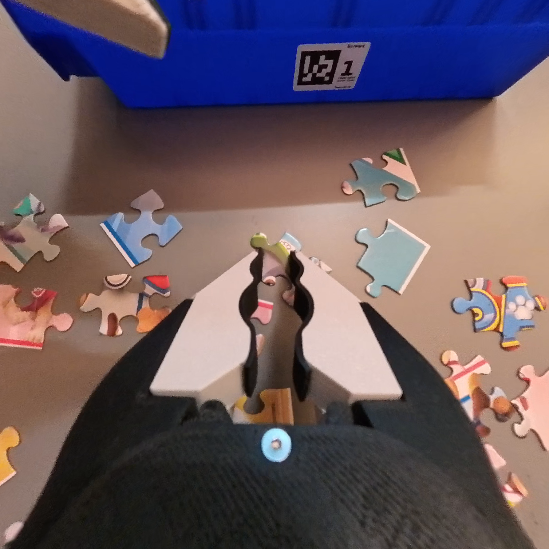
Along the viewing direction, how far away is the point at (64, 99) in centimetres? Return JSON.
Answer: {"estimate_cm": 16.9}
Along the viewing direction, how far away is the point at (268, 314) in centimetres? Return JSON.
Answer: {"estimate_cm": 15.1}
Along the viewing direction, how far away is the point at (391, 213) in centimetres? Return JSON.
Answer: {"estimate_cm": 16.4}
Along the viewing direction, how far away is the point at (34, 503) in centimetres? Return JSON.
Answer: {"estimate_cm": 13.3}
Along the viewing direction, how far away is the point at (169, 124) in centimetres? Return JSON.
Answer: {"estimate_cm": 16.9}
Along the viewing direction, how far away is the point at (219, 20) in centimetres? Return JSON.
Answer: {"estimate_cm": 11.5}
